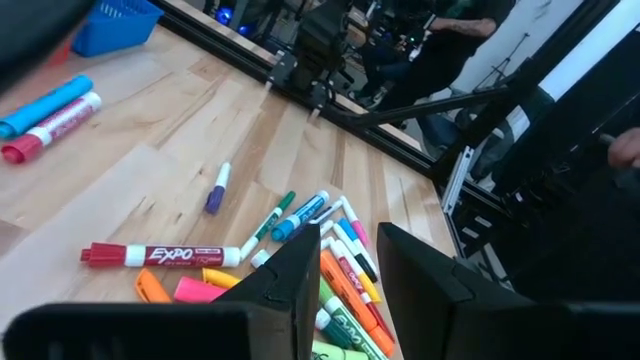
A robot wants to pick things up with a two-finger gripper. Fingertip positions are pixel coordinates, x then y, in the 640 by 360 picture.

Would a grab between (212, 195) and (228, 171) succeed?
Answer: No

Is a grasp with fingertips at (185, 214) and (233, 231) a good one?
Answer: No

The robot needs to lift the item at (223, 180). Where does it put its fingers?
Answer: [[205, 182], [232, 193]]

